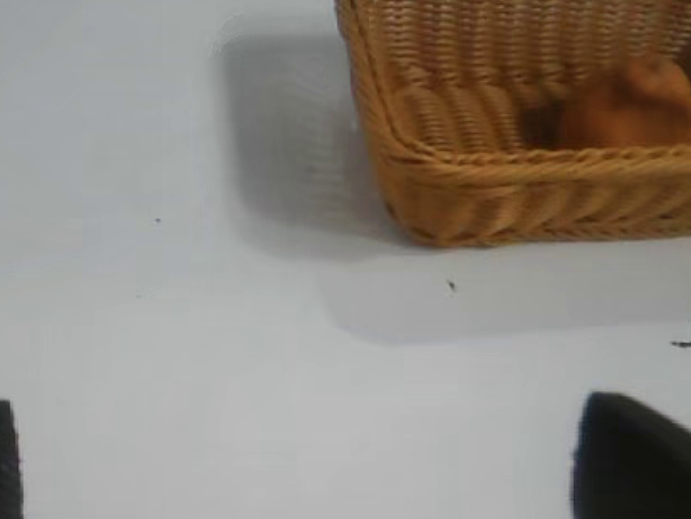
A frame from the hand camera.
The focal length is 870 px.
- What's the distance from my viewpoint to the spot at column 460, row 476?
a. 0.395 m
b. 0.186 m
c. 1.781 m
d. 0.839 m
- a.
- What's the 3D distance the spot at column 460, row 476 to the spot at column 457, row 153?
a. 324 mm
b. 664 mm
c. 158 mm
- c.
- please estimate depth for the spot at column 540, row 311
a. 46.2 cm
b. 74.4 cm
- a.
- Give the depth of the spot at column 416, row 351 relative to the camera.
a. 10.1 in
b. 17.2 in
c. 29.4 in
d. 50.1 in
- b.
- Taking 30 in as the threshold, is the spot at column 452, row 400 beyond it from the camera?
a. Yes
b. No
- b.
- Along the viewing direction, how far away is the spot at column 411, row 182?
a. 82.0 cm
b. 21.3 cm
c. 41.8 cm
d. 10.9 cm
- c.
